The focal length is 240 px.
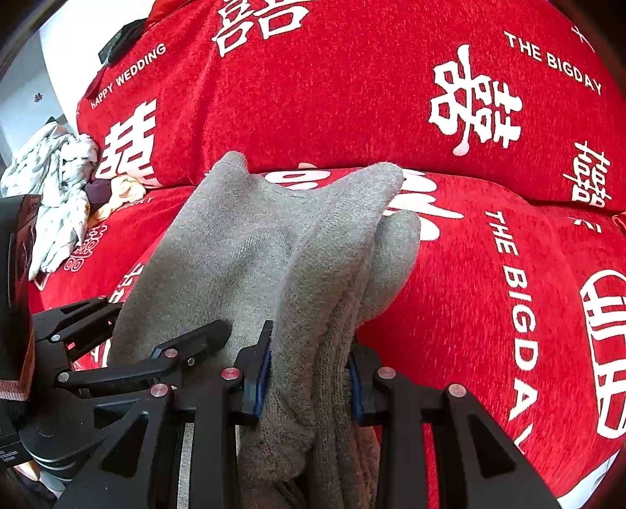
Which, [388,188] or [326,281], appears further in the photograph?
[388,188]

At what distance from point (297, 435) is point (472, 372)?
168mm

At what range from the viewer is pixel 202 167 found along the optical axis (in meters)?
0.524

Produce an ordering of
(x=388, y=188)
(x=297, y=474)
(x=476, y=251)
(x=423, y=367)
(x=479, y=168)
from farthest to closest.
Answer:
(x=479, y=168) > (x=476, y=251) > (x=423, y=367) > (x=388, y=188) > (x=297, y=474)

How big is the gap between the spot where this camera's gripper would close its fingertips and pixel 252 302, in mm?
39

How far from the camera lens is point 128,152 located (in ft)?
1.721

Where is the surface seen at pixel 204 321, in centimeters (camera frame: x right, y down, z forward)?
(-6.2, 3.3, 13.4)

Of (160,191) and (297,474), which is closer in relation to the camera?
(297,474)

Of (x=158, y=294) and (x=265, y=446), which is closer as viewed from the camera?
(x=265, y=446)

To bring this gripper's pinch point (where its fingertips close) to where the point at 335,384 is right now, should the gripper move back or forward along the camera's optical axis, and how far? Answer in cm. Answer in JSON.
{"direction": "back", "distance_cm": 5.1}

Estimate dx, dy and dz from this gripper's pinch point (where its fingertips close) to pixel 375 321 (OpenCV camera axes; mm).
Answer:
(59, 12, 75)

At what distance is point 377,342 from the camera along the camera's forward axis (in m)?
0.191

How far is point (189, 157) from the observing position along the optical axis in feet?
1.625

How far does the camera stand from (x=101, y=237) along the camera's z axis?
0.479 m

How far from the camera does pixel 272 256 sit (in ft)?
0.522

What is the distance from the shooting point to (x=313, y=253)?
9.6 cm

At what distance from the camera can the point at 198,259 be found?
0.152 m

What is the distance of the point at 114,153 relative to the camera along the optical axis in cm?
54.5

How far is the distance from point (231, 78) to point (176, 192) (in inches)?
13.60

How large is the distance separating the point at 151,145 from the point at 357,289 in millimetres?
694

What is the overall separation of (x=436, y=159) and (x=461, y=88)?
0.146 m

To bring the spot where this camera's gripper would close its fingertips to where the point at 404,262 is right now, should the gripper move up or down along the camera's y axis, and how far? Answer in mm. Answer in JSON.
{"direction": "up", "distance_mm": 39}

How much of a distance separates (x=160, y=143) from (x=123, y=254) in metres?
0.304

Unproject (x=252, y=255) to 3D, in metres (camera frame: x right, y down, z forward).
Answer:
(-0.037, -0.008, 0.160)

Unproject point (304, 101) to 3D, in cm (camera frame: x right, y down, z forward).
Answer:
(-0.5, -29.0, 34.9)

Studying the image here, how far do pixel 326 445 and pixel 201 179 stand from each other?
0.638m

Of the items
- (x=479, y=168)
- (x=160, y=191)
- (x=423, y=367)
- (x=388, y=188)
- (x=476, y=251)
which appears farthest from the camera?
(x=160, y=191)
